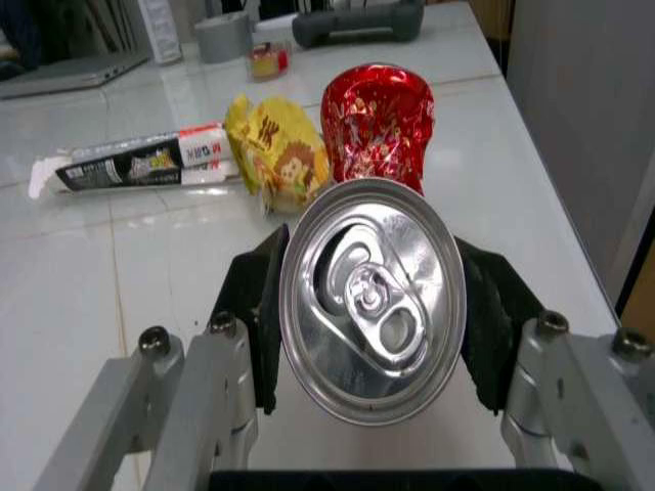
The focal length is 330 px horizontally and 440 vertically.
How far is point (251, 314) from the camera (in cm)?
8.7
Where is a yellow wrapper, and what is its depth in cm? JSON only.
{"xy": [276, 153], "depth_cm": 23.0}
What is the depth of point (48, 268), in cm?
22.1
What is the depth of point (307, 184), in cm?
21.3
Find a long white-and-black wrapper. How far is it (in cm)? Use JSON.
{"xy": [134, 167], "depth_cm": 26.8}
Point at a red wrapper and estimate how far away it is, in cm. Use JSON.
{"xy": [377, 118], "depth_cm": 13.2}
